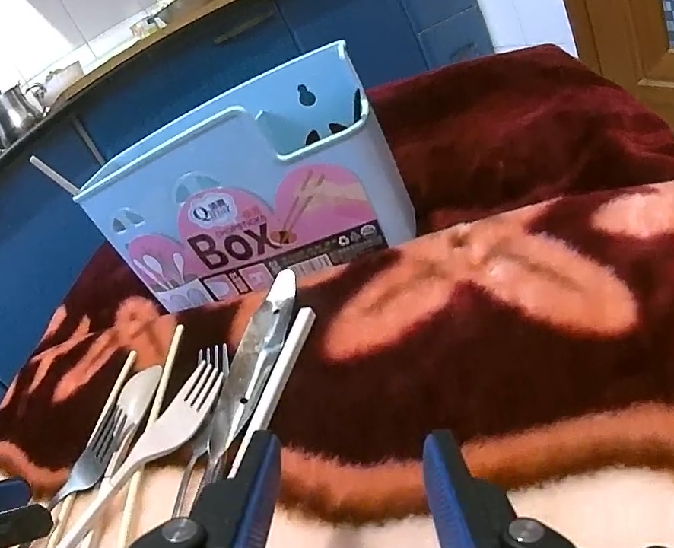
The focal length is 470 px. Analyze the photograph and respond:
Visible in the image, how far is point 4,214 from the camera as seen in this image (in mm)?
596

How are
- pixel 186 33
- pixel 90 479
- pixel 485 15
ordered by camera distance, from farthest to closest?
1. pixel 485 15
2. pixel 186 33
3. pixel 90 479

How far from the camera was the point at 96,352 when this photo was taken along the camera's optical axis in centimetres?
32.1

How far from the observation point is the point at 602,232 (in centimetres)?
19.0

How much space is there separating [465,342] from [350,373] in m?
0.051

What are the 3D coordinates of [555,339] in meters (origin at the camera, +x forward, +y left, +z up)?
(0.161, -0.083, -0.023)

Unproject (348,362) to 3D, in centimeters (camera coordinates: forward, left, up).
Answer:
(20.1, -0.5, -3.9)

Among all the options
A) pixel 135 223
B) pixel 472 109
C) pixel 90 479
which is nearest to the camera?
pixel 90 479

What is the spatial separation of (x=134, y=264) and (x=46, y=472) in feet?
0.501

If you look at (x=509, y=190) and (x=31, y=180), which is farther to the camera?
(x=31, y=180)

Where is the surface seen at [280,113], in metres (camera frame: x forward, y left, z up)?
(0.278, 0.035, 0.101)

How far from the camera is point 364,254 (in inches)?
10.53

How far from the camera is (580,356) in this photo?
0.495 ft

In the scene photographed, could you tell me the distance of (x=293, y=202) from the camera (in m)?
0.248

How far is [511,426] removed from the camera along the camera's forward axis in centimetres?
14.3

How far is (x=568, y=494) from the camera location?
0.379 ft

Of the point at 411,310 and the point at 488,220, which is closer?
the point at 411,310

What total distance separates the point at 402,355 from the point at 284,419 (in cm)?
5.7

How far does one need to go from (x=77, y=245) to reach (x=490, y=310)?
708 millimetres

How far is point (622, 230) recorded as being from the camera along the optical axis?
0.185 metres

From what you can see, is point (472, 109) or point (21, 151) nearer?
point (472, 109)

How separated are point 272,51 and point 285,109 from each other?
27.49 inches

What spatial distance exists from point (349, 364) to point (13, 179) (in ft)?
2.231
